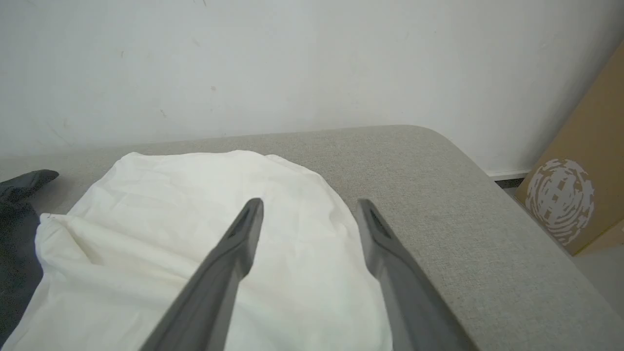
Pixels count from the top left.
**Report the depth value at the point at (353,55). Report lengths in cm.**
49.5 centimetres

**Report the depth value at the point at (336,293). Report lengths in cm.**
19.1 centimetres

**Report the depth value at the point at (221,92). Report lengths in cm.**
51.7 centimetres

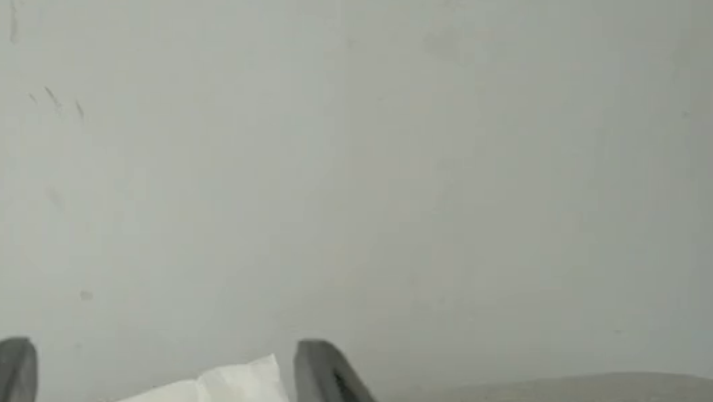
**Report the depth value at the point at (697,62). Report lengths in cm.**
56.1 centimetres

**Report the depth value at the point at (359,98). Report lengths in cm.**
51.5 centimetres

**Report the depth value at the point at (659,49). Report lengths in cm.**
55.1 centimetres

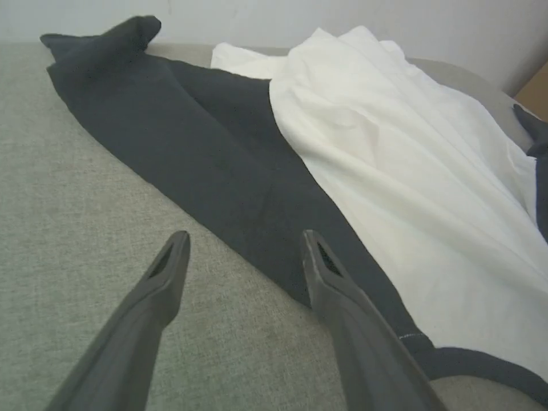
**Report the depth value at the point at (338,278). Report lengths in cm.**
8.3 centimetres

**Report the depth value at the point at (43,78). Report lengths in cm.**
22.8 centimetres

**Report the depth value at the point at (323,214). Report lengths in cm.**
18.9 centimetres

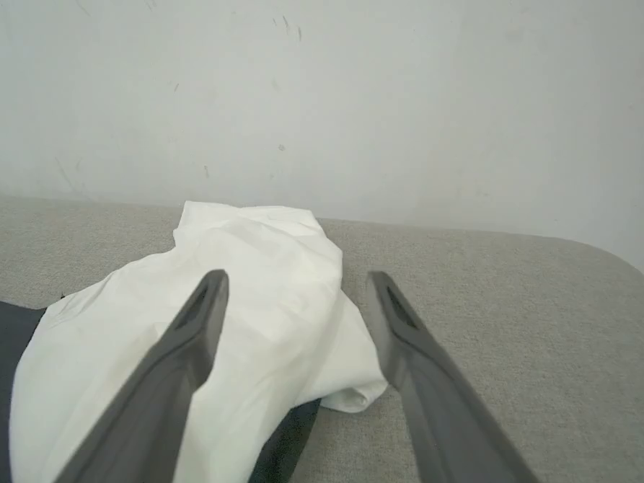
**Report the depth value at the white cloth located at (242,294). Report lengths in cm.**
22.9 centimetres

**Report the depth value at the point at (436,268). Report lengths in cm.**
35.8 centimetres

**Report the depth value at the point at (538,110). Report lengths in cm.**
48.5 centimetres

